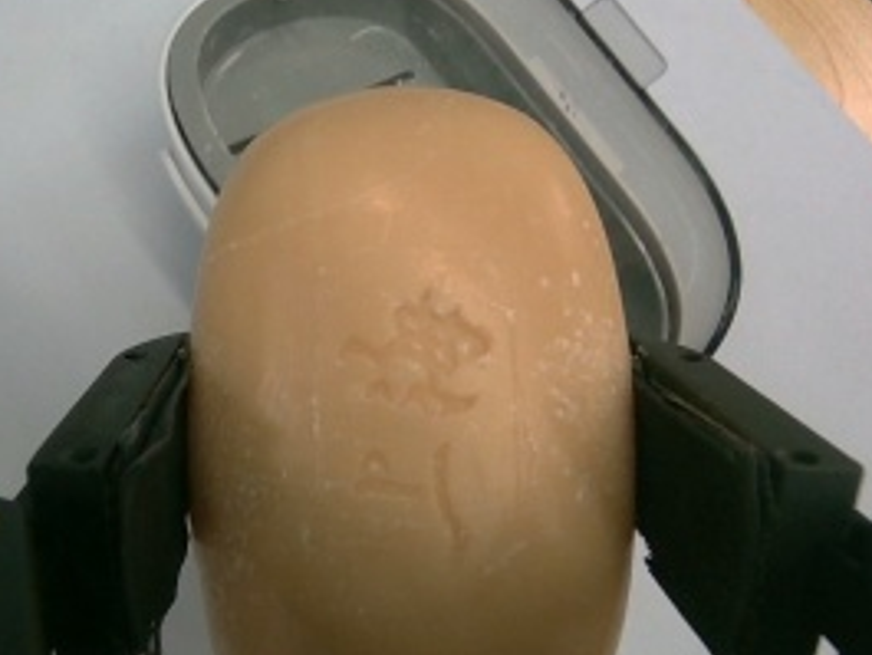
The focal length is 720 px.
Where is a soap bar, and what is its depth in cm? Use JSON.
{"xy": [409, 363], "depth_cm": 7.2}
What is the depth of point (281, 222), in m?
0.077
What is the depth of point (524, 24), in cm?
16.7
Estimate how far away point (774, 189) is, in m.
0.210
